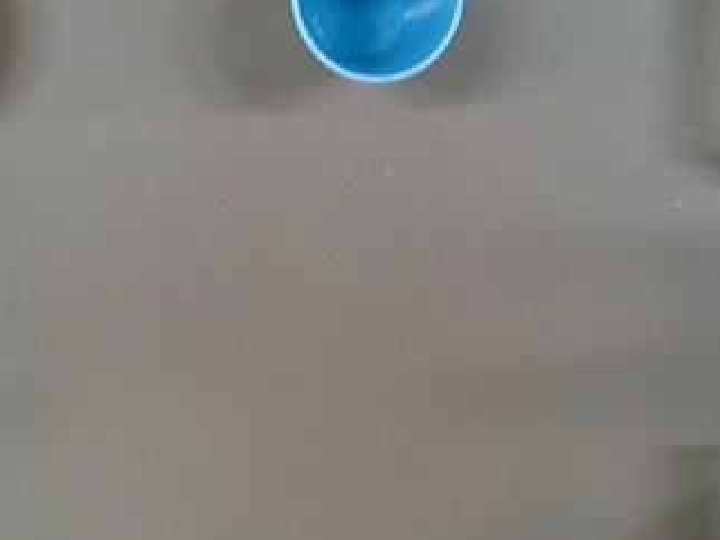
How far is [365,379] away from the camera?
572 millimetres

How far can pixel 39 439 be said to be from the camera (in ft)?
1.84

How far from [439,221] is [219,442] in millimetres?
204

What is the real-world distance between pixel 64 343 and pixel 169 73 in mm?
183

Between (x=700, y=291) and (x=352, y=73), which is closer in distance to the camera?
(x=352, y=73)

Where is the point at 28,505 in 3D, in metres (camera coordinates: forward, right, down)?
(0.569, -0.222, 0.157)

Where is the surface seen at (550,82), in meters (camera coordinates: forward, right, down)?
(0.545, 0.117, -0.116)

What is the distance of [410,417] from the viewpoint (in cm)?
58.0

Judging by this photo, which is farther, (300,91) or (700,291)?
(700,291)

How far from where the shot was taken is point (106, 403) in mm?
560

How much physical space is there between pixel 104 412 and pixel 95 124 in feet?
0.61

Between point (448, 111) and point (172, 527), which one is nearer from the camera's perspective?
point (448, 111)

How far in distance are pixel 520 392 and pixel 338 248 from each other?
0.16 m

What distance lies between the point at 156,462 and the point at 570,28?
383 mm

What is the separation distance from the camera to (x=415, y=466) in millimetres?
588

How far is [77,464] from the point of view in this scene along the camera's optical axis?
1.860 ft

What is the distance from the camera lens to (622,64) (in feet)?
1.79

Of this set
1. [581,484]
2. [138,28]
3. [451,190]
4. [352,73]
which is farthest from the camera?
[581,484]

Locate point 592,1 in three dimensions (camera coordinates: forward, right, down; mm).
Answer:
(537, 141, -163)

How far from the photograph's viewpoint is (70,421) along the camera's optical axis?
56.0 centimetres

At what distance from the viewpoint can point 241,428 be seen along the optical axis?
0.57 metres

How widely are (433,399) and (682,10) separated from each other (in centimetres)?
29.0

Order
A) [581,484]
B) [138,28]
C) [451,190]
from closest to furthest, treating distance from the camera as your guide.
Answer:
1. [138,28]
2. [451,190]
3. [581,484]
